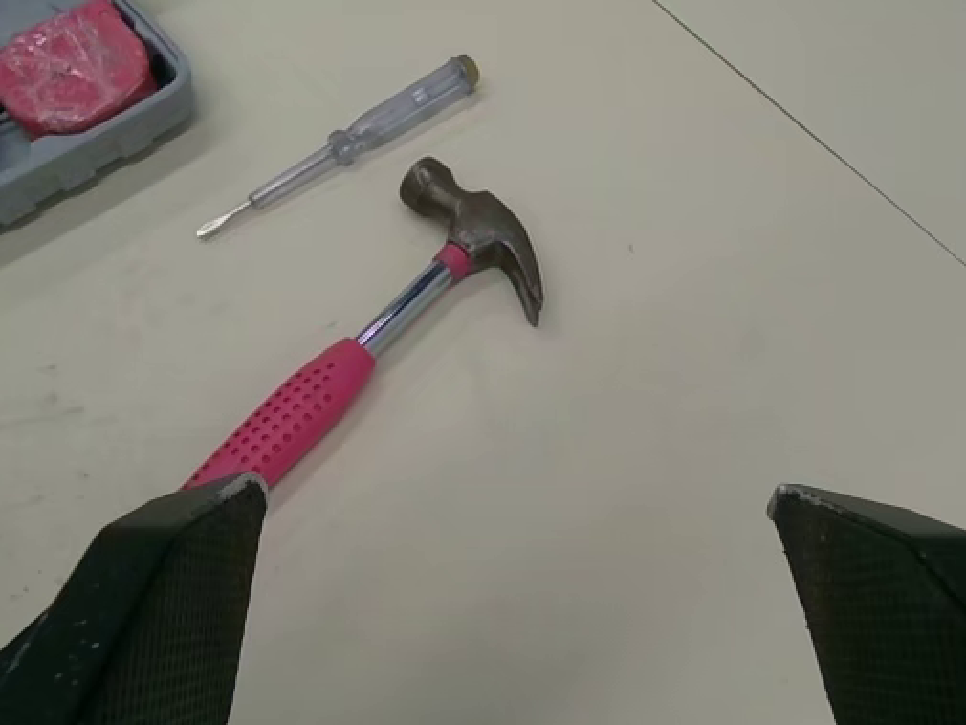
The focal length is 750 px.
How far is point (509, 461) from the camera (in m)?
0.250
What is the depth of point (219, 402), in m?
0.256
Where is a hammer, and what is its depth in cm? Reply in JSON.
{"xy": [310, 400], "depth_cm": 24.2}
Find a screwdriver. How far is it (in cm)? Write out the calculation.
Position in the image: (456, 79)
Edge pixels: (200, 237), (475, 67)
Apparent size = sqrt((475 - 200)^2 + (237 - 67)^2) = 323 px
Actual size ≈ 13.0 cm
Depth = focal length * actual size / apparent size = 750 * 13.0 / 323 = 30.2 cm
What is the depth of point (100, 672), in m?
0.057
